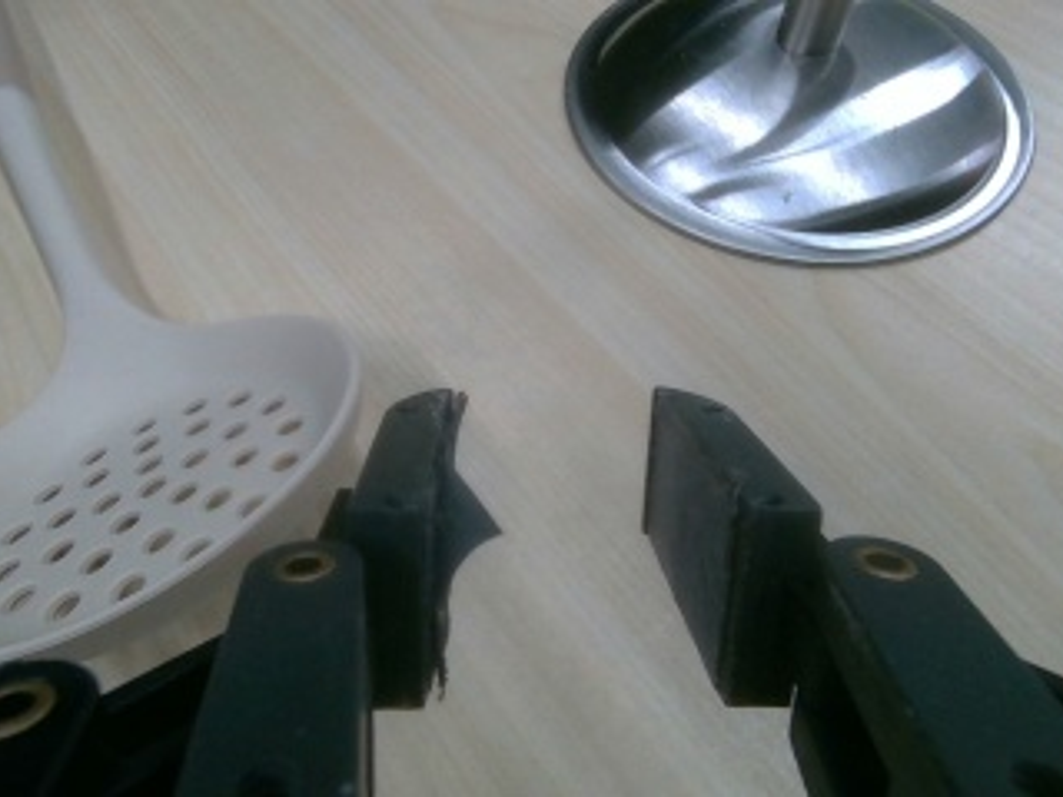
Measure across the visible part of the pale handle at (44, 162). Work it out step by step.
Real span: about 2.6 cm
Edge pixels: (7, 178), (84, 146)
Apparent span = sqrt((84 - 7)^2 + (178 - 146)^2) = 83 px
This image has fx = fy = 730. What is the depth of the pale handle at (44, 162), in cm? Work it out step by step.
Depth = focal length * real span / apparent span = 730 * 2.6 / 83 = 22.9 cm
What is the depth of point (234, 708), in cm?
5.3
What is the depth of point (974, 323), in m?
0.196
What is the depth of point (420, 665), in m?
0.077
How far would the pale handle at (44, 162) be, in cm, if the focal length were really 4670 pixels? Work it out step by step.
Depth = focal length * real span / apparent span = 4670 * 2.6 / 83 = 146.3 cm
